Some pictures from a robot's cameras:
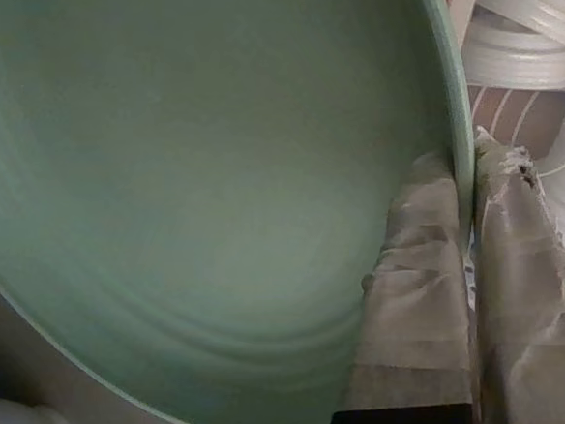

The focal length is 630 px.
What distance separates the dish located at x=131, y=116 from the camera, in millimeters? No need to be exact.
206 mm
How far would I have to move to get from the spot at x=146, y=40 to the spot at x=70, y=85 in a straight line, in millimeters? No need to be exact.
35 mm
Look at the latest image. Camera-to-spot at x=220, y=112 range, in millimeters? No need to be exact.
185 mm
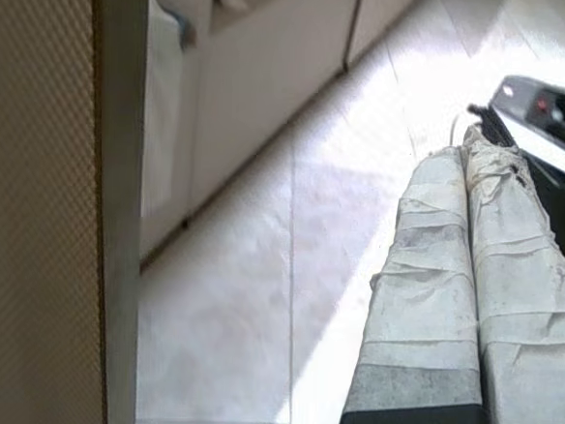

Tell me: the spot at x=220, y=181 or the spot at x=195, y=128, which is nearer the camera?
the spot at x=195, y=128
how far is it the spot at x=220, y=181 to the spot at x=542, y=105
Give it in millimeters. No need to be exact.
749 mm
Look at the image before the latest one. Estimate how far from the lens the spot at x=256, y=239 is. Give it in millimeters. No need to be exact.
196 mm
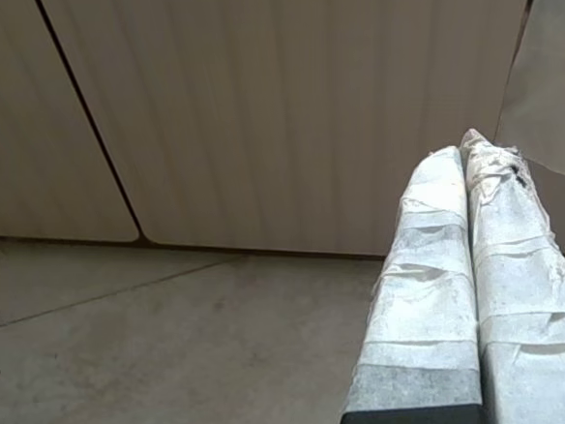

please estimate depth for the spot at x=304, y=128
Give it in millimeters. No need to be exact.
661 mm
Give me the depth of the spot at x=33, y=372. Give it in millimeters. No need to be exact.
837 mm
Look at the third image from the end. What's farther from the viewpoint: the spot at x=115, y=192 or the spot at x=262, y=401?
the spot at x=115, y=192
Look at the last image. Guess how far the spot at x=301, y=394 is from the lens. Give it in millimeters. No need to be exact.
770 mm
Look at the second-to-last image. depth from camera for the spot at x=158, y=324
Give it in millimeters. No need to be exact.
1159 mm
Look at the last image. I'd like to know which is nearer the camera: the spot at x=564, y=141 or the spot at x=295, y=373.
the spot at x=564, y=141
